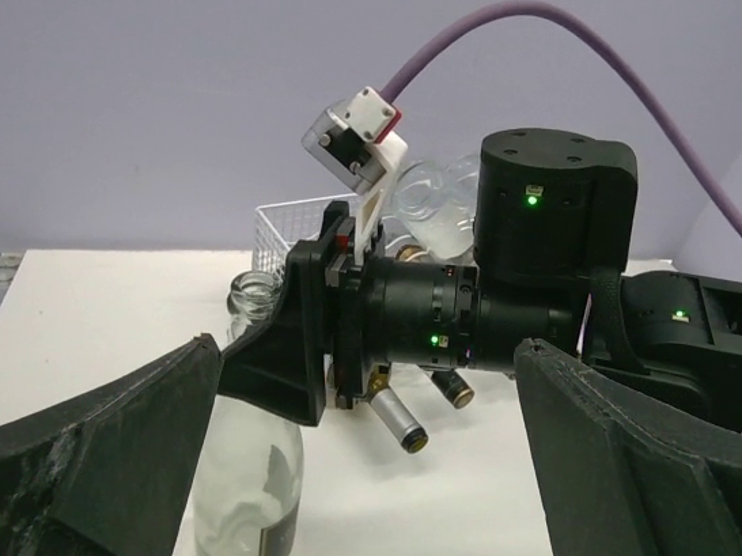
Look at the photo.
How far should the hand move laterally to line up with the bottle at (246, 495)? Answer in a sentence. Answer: To be in line with the bottle at (246, 495), the fingertips should slide 9.2 centimeters to the left.
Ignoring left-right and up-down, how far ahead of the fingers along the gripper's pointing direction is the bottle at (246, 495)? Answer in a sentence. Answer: Along where the gripper points, the separation between its tips and the bottle at (246, 495) is 3.8 centimeters.
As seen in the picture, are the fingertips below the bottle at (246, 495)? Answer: No.
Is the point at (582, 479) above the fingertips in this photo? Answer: No.
